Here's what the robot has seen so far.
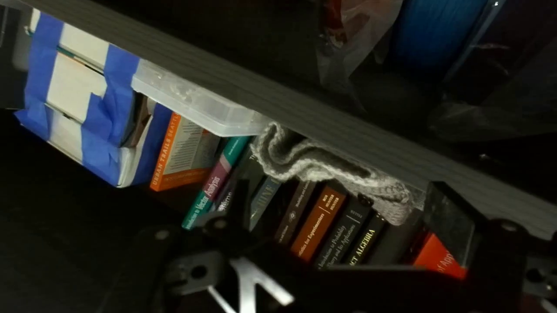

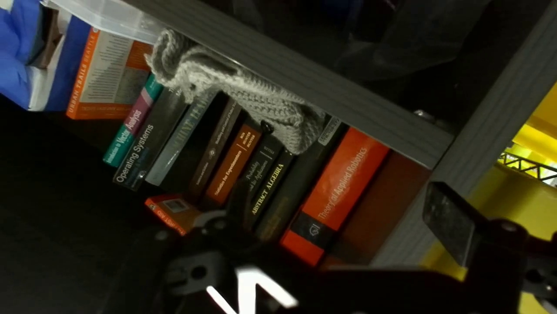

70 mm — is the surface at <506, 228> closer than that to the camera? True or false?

False.

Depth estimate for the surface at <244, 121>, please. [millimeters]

423

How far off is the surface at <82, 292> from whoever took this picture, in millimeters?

399

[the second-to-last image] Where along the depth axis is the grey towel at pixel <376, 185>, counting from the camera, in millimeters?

216

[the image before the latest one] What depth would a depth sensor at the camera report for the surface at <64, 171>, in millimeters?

611

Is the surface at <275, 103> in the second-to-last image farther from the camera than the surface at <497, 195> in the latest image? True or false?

False.

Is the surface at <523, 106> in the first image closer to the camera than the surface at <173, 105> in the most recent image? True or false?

True.

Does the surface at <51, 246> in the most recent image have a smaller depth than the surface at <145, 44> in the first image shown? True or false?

False.

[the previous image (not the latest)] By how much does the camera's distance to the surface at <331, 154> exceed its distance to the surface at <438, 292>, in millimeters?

142

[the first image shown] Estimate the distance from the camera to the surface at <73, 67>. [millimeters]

378

